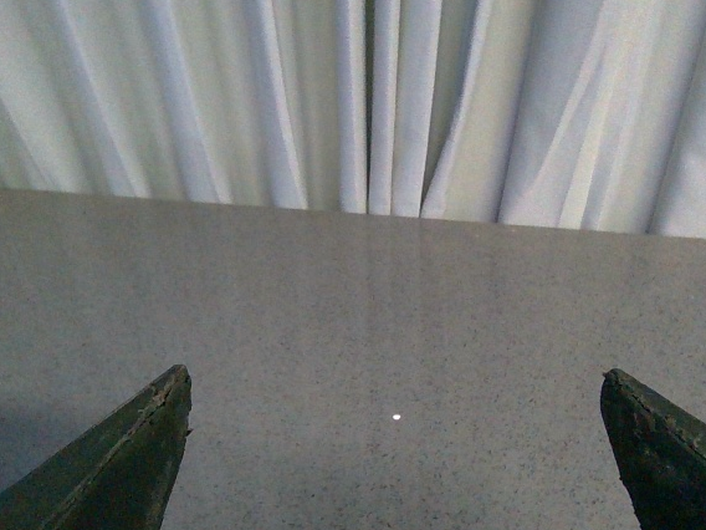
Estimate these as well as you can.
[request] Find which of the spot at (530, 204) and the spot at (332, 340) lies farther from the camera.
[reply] The spot at (530, 204)
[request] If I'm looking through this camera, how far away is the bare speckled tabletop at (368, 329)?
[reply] About 18.9 inches
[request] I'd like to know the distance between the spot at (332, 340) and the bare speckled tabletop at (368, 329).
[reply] About 1.5 inches
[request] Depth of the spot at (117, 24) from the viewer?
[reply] About 25.3 inches
